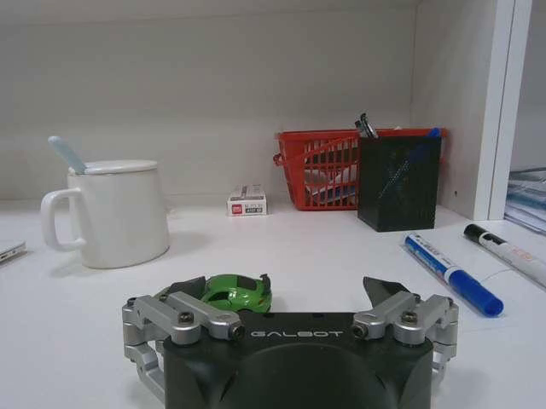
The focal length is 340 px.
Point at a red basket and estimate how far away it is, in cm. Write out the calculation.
Location: (319, 161)
Endpoints: (316, 130), (316, 210)
Span in pixels = 210 - 130 = 80 px
Real span ≈ 11.9 cm
Depth = focal length × real span / span in pixels = 340 × 11.9 / 80 = 50.6 cm
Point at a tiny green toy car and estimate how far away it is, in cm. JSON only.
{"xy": [235, 293], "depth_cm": 21.6}
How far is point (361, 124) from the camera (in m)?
0.43
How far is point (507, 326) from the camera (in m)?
0.21
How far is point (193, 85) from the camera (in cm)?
62.0
